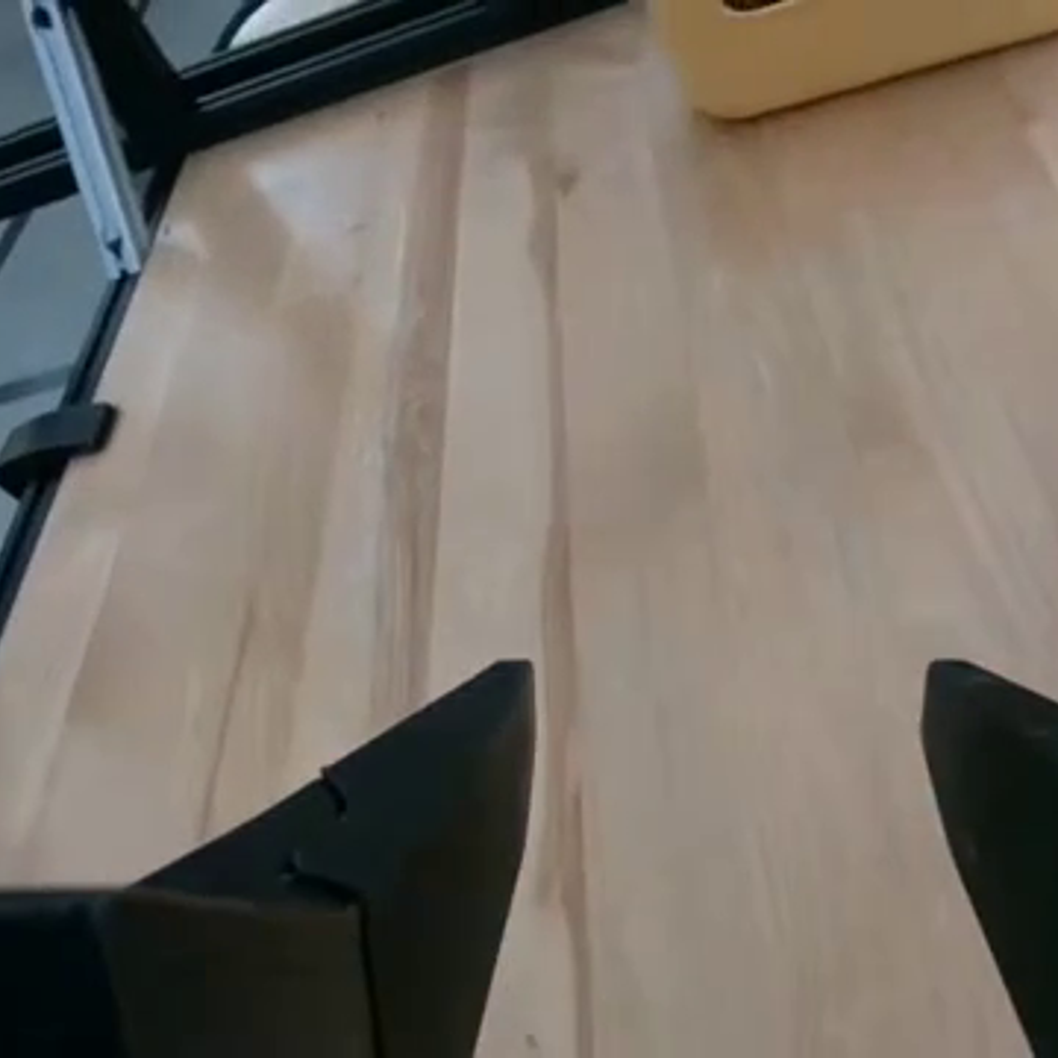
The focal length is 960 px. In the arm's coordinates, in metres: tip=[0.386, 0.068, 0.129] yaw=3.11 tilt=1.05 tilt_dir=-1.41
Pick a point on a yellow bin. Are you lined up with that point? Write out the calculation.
Yellow bin: pixel (768, 54)
Going straight down, the gripper lands at: (871, 977)
Error right in the image: about 0.013 m, ignoring height (the point only appears left of the landing spot because of the viewpoint)
Error up in the image: about 0.334 m
Image right, in the arm's axes = (cos(yaw), sin(yaw)) = (cos(3.11), sin(3.11)) = (-1.000, 0.032)
Image up, in the arm's axes = (-sin(yaw), cos(yaw)) = (-0.032, -1.000)
Move = error right * image right + error up * image up = 0.013 * (-1.000, 0.032) + 0.334 * (-0.032, -1.000) = (-0.024, -0.334) m
Target = tip + move = (0.386, 0.068) + (-0.024, -0.334) = (0.362, -0.266) m
Length of the move = sqrt((-0.024)^2 + (-0.334)^2) = 0.335 m
Lined up (within 0.02 m)? 0.335 >= 0.02, so no
